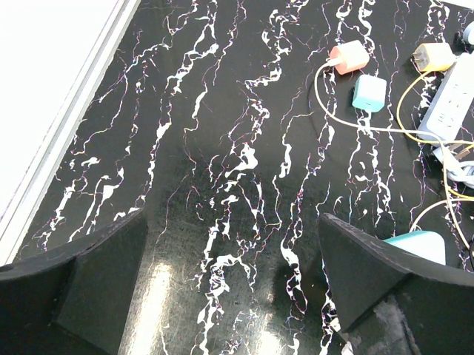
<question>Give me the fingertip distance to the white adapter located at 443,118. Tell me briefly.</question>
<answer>Around 415 millimetres to the white adapter located at 443,118.</answer>
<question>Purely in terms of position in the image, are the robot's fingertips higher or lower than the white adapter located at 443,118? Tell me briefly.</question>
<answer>The robot's fingertips are lower in the image.</answer>
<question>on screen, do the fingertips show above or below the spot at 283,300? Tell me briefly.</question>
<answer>In the photo, the fingertips are above the spot at 283,300.</answer>
